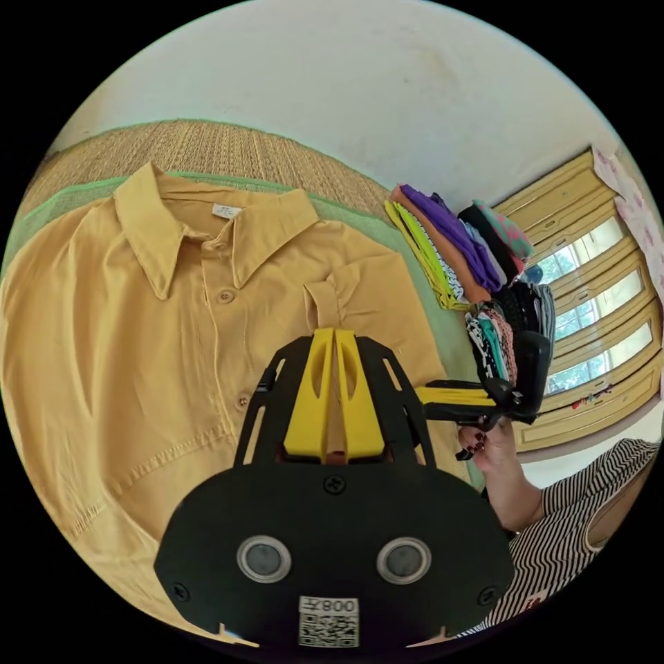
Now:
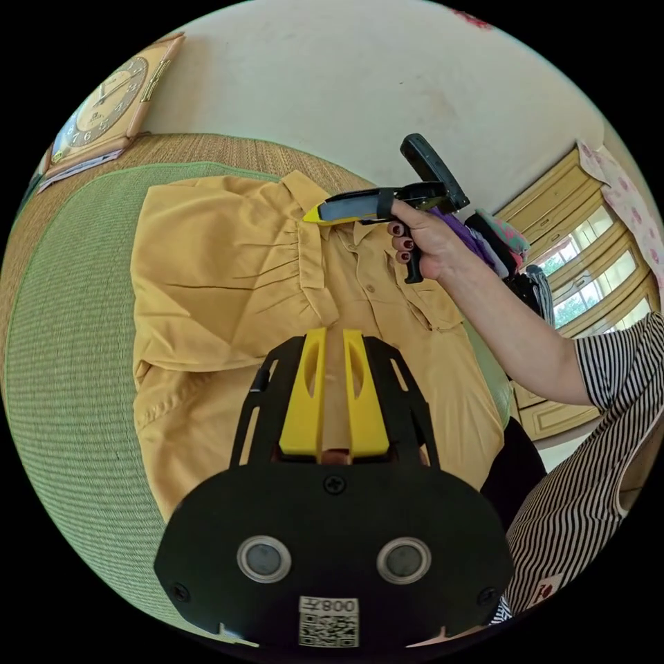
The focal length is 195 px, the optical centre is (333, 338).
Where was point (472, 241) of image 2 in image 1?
[467, 240]
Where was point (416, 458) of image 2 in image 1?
on the gripper
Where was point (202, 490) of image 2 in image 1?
on the gripper
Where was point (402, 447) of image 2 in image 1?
on the gripper
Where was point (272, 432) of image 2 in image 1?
on the gripper
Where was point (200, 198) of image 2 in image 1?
out of view
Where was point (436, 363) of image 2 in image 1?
hidden
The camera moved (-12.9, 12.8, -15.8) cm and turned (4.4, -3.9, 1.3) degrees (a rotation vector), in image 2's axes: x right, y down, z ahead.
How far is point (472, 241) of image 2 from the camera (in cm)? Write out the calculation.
Same point in image 1: (467, 240)
Lens distortion: too large to triangulate
Depth by eye ≈ 57.8 cm
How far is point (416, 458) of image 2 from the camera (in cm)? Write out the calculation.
Same point in image 1: it moves with the camera, so can't triangulate
Depth by eye ≈ 5.7 cm
